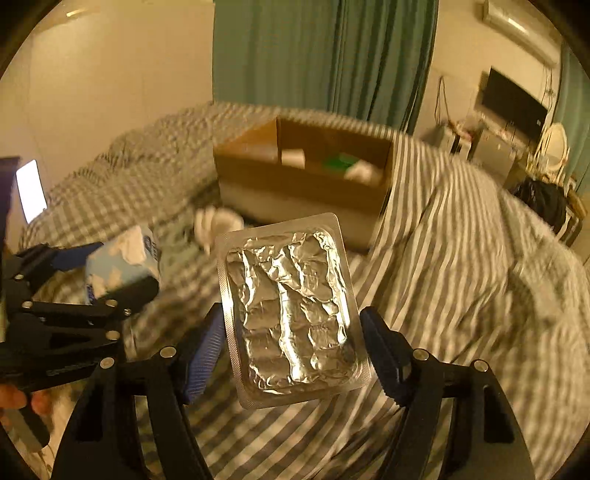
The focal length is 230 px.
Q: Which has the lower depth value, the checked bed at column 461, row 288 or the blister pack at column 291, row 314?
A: The blister pack
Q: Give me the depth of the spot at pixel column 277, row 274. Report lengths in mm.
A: 116 millimetres
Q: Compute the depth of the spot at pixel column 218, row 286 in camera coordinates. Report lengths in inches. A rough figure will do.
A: 9 inches
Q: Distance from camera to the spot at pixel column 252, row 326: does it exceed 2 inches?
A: Yes
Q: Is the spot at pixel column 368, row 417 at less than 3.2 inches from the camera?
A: No
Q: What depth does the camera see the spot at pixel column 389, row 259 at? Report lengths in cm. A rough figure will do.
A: 28 centimetres
